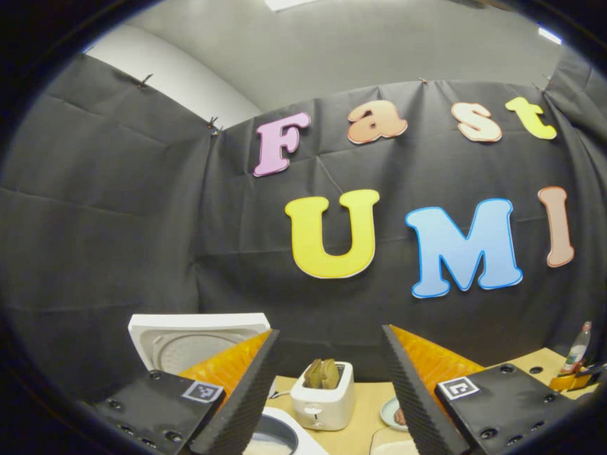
> How far away does the spot at pixel column 371, row 359 sit from the point where this was shot? Give it in cm. Format: JSON
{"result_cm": 61.8}
> camera to the spot at pixel column 254, row 130 distance pls
Give it in cm. Format: JSON
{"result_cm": 105.7}
> Let me check the distance from the spot at pixel column 231, row 135 to the spot at pixel column 371, row 359. Give it in cm. Format: JSON
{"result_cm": 135.3}
> please estimate depth for the spot at pixel column 290, row 242
Give it in cm. Format: JSON
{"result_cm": 81.3}
